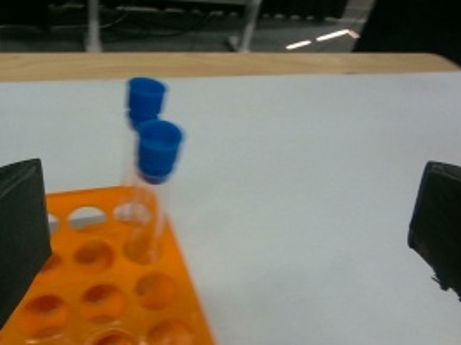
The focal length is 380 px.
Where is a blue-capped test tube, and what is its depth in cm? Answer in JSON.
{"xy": [161, 135], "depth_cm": 13.2}
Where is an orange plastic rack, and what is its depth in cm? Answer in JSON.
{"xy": [107, 313], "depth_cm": 15.1}
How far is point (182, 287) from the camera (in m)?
0.16
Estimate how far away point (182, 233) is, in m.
0.25
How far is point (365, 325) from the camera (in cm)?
21.9
